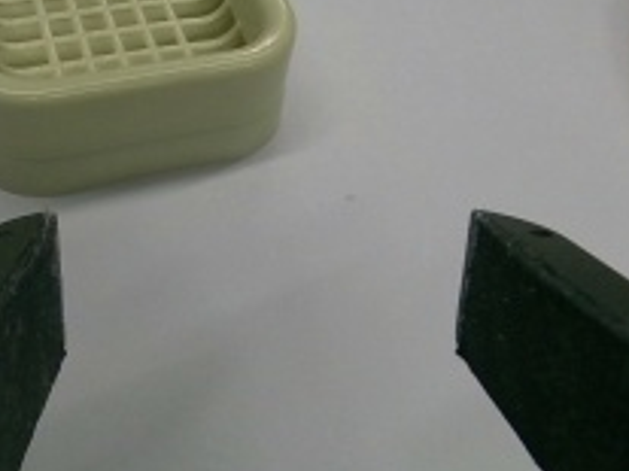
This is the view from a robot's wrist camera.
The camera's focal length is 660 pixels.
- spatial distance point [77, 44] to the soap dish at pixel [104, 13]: 1.4 cm
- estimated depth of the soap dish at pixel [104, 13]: 17.4 cm
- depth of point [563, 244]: 9.6 cm
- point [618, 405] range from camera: 7.7 cm
